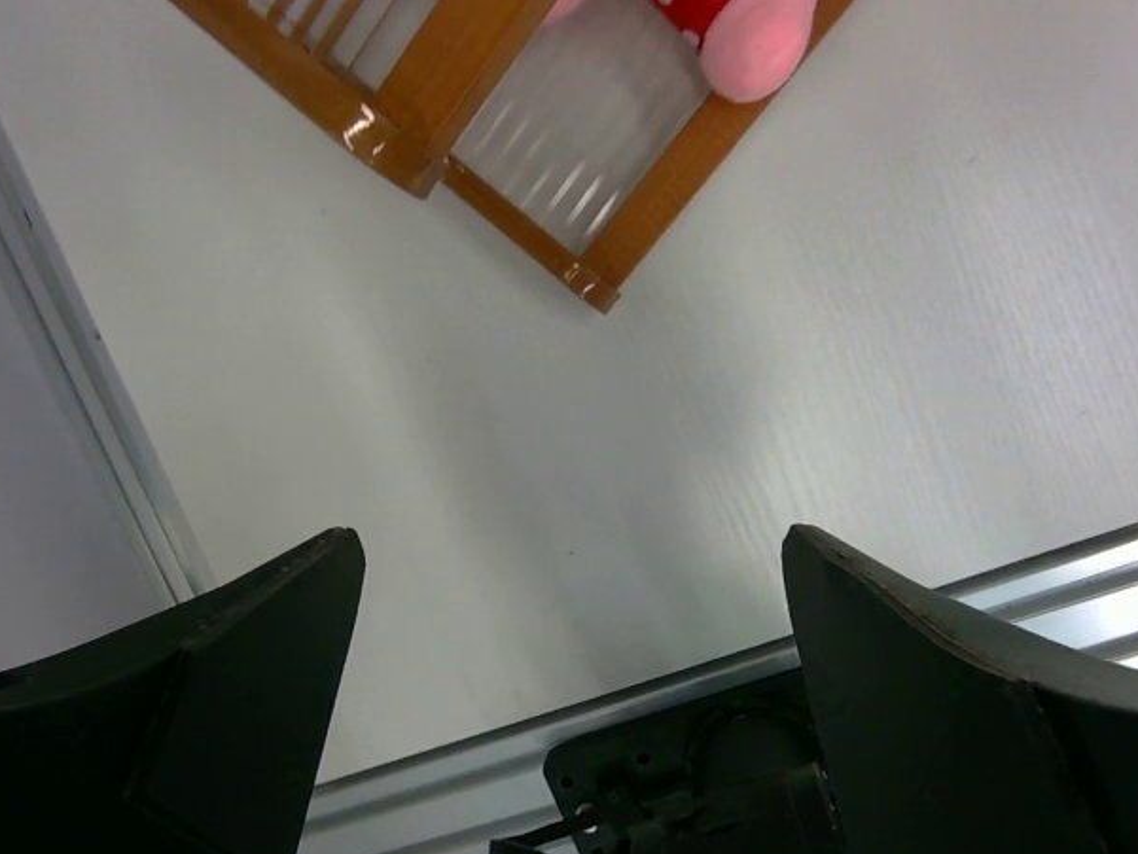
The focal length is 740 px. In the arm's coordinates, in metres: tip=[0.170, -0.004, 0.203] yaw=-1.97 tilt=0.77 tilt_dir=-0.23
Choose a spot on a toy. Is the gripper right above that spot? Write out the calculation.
Toy: at (750, 38)
Going straight down, the gripper lands at: (641, 445)
Error right in the image ≈ 0.040 m
Error up in the image ≈ 0.143 m
Image right, in the arm's axes = (cos(yaw), sin(yaw)) = (cos(-1.97), sin(-1.97)) = (-0.389, -0.921)
Image up, in the arm's axes = (-sin(yaw), cos(yaw)) = (0.921, -0.389)
Move = error right · image right + error up · image up = 0.040 · (-0.389, -0.921) + 0.143 · (0.921, -0.389) = (0.116, -0.092) m
Target = tip + move = (0.170, -0.004) + (0.116, -0.092) = (0.286, -0.096) m
Length of the move = √(0.116² + (-0.092)²) = 0.148 m
Lined up (within 0.02 m)? 0.148 ≥ 0.02, so no
